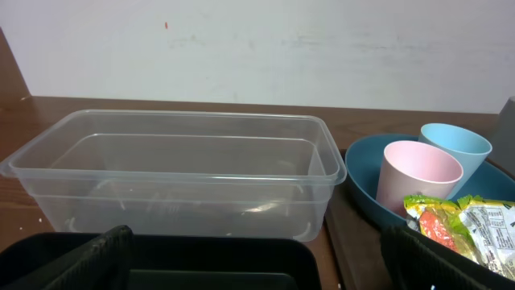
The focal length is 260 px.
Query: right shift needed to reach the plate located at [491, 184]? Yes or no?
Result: yes
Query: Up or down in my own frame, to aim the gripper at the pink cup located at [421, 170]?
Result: down
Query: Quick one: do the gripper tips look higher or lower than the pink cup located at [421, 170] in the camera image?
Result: lower
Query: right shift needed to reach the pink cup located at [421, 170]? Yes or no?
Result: yes
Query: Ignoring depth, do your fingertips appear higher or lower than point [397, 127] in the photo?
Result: lower
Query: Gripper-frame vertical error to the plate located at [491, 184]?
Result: down 116 millimeters
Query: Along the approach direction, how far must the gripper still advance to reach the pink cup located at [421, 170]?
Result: 184 millimeters
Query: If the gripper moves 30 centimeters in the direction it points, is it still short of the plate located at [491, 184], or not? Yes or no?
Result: no
